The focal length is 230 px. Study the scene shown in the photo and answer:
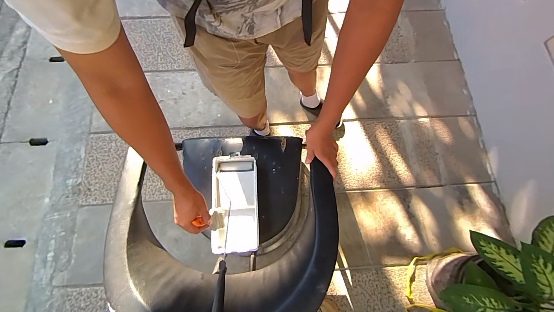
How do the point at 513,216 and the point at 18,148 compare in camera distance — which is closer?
the point at 513,216

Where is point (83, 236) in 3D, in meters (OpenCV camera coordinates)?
(-1.037, 0.430, 1.246)

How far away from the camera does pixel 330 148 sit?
0.639 m

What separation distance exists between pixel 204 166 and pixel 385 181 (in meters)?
1.010

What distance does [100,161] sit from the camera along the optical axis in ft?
4.419

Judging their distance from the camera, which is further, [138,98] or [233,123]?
[233,123]

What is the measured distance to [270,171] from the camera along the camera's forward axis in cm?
89.6

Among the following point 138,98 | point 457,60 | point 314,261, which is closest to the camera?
point 138,98

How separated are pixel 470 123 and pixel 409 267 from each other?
0.971 m

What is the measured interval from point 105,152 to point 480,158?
7.346 ft

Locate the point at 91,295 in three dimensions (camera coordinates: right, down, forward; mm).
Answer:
(-926, 697, 1161)

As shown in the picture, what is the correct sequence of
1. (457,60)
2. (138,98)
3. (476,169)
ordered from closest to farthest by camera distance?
(138,98) < (476,169) < (457,60)

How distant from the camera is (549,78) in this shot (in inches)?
42.89

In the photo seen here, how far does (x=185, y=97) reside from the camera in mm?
1464

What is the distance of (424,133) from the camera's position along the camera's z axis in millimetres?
1422

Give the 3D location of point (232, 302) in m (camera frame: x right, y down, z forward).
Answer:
(-0.098, 0.322, 0.514)

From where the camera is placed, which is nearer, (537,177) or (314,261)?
(314,261)

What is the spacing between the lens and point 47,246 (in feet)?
4.220

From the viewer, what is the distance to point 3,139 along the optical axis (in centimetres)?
152.9

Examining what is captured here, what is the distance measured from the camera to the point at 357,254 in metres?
1.236

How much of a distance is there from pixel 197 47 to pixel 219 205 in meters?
0.518

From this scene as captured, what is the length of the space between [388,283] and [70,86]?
230.9 centimetres

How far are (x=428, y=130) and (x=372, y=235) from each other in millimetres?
740
